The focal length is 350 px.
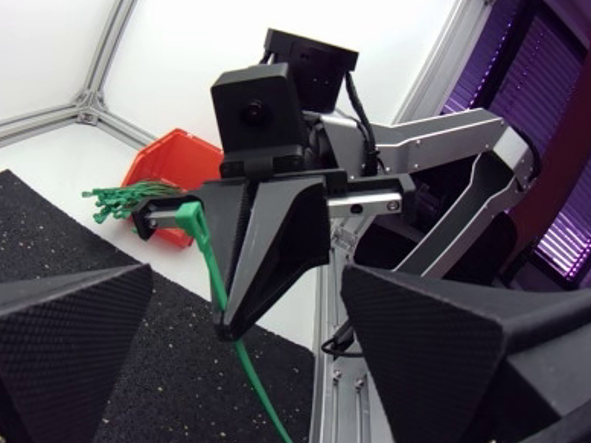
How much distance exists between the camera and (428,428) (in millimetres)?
53

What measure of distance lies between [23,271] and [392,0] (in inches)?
32.64

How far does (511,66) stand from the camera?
6.741 ft

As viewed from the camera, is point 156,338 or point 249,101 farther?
point 156,338

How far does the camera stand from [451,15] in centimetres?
60.7

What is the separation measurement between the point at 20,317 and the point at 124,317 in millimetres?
39

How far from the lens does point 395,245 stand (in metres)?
1.328

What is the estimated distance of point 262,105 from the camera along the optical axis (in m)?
0.178

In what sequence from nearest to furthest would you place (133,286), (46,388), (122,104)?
1. (46,388)
2. (133,286)
3. (122,104)

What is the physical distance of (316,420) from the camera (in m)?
0.391

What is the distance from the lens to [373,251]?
4.394 feet

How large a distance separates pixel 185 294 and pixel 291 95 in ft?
1.232

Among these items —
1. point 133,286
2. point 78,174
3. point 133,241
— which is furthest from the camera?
point 78,174

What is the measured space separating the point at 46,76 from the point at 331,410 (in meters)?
0.809

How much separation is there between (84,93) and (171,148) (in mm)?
317

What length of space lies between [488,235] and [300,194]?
1.347 metres

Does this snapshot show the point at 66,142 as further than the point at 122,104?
No

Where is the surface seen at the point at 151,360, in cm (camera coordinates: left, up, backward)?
(15.9, -16.6, -35.3)

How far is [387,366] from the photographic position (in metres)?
0.072

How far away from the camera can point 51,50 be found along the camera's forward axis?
51.4 centimetres

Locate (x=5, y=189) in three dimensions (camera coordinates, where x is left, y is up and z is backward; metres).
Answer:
(0.444, 0.036, -0.394)

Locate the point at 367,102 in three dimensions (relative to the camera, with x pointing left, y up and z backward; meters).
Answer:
(-0.167, 0.259, -0.726)

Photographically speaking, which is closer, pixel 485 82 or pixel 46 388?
pixel 46 388
